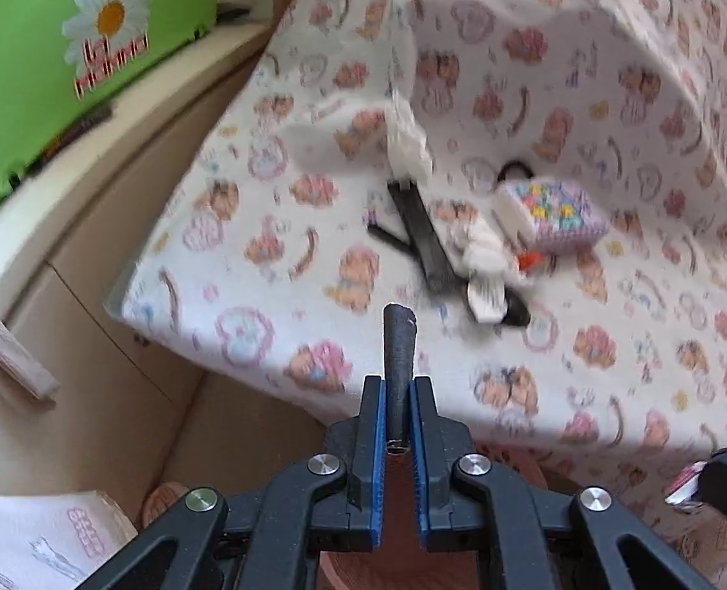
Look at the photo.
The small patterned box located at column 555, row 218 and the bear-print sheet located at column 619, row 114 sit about 12 cm from each other.
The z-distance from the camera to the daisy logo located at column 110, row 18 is 23 cm.
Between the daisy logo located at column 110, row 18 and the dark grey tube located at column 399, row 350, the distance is 36 cm.
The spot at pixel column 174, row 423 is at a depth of 52 cm.
